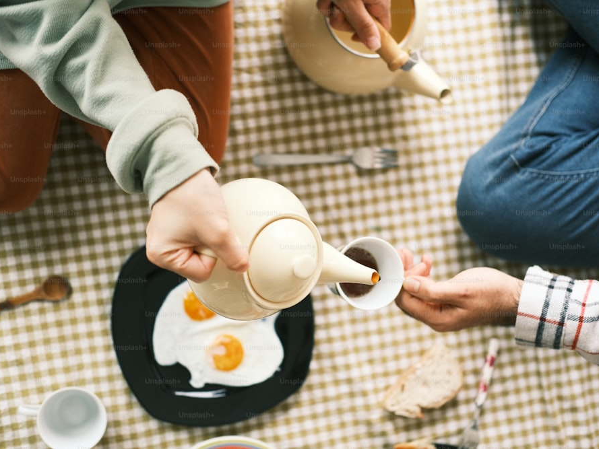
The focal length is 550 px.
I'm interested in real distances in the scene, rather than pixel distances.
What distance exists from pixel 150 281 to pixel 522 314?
1.94 feet

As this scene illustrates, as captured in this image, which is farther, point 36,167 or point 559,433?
point 559,433

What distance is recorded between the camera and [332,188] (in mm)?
1011

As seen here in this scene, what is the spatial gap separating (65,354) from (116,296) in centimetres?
15

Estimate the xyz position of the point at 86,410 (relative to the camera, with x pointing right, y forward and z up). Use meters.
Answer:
(-0.36, 0.92, -0.31)

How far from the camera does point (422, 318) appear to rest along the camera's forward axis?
83 centimetres

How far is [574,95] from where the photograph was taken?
0.94 metres

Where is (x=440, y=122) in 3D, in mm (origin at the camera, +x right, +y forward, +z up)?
(269, 1044, 194)

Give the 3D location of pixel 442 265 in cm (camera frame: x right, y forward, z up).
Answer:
(27, 103, -8)

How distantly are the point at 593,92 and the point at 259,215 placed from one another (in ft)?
2.35

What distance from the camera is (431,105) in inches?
41.2

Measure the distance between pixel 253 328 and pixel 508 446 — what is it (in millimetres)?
528

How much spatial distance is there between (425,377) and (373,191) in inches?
13.7

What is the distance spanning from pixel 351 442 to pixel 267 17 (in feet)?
2.59

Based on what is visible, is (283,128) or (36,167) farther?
(283,128)

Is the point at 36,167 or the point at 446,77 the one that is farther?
the point at 446,77

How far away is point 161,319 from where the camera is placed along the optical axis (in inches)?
36.5

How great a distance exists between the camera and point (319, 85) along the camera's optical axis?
100 cm

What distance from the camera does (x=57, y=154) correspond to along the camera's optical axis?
964 mm

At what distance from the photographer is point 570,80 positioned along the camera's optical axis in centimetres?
96

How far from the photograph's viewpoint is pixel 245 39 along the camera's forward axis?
1.00 m
